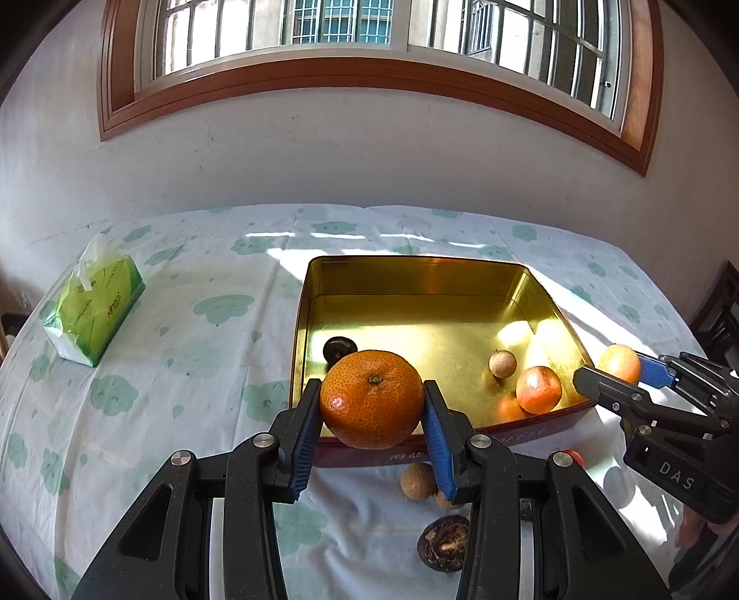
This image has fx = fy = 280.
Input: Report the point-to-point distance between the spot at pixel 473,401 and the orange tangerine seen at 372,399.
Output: approximately 15.0 centimeters
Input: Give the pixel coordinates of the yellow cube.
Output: can't see any yellow cube
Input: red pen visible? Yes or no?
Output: no
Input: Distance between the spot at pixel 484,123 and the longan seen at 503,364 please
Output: approximately 52.6 centimeters
